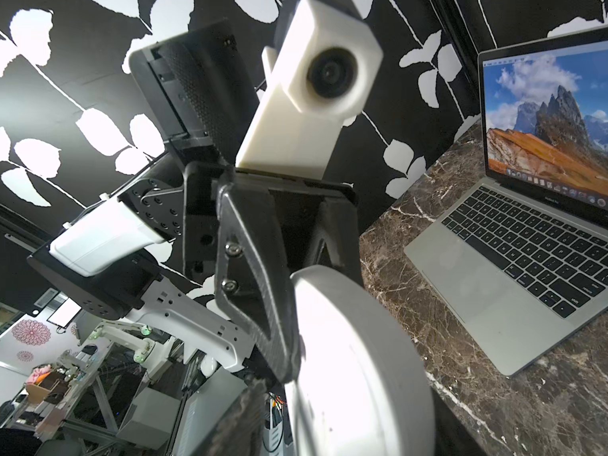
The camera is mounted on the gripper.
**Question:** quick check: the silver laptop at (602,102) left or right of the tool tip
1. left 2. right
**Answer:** 2. right

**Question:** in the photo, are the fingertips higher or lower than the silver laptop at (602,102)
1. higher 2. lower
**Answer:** 2. lower

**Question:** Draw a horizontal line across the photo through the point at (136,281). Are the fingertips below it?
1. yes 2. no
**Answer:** 1. yes

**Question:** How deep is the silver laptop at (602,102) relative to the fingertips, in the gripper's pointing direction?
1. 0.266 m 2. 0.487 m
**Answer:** 1. 0.266 m

